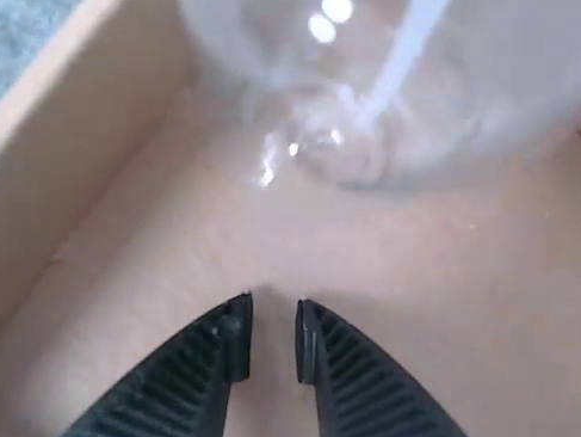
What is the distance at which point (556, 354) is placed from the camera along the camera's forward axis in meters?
0.160

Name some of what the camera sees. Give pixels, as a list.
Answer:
- clear bottle [418,49]

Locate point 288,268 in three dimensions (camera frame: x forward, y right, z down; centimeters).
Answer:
(16.1, -0.1, 1.5)

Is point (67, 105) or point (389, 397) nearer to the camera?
point (389, 397)

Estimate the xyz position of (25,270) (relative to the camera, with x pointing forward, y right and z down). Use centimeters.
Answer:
(14.8, -7.1, 1.4)

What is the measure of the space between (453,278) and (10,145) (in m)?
0.121

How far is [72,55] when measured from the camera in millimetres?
116

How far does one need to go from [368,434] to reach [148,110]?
0.112 meters

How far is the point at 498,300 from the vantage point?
0.161 metres

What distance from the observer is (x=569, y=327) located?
16.1 centimetres

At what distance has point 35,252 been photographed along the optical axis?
0.146 metres

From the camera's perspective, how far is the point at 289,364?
6.07 inches

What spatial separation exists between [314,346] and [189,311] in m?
0.053

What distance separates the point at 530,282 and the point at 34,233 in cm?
14.1

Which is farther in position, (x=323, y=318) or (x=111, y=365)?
(x=111, y=365)

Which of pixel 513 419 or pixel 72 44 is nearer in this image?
pixel 72 44

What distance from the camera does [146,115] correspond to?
0.159 metres

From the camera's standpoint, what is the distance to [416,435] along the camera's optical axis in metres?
0.087
